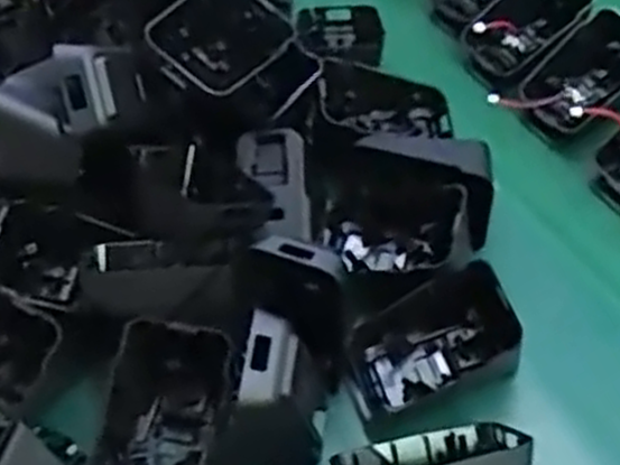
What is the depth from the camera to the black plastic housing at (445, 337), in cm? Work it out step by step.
Opposite edges: (349, 389), (515, 311)
True size across the line of sight ≈ 7.5 cm
Size in pixels = √((515 - 349)² + (389 - 311)²) = 183 px
Focal length ≈ 890 px
Depth = focal length · true size / size in pixels = 890 · 7.5 / 183 = 36.5 cm
